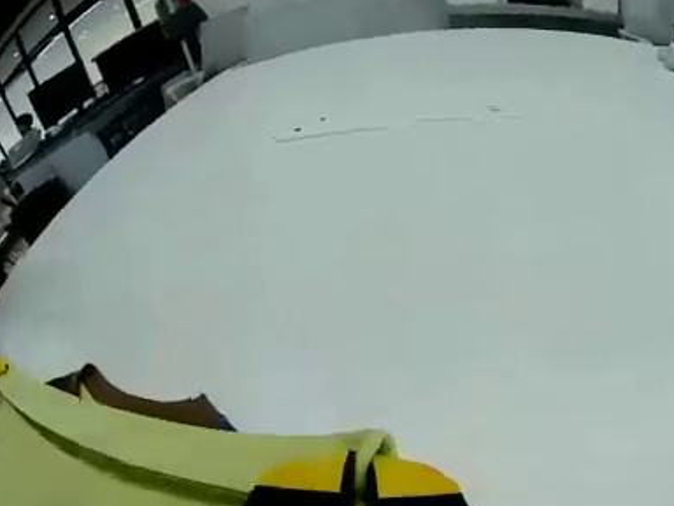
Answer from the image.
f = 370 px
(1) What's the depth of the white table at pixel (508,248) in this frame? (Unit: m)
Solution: Maybe 0.212 m.
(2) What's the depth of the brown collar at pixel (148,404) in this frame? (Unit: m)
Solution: Maybe 0.187 m.
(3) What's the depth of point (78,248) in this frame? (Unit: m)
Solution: Maybe 0.389 m.
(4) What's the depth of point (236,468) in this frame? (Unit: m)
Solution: Maybe 0.118 m.
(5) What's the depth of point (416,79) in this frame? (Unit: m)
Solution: Maybe 0.488 m.
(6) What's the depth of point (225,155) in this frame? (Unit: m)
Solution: Maybe 0.440 m.
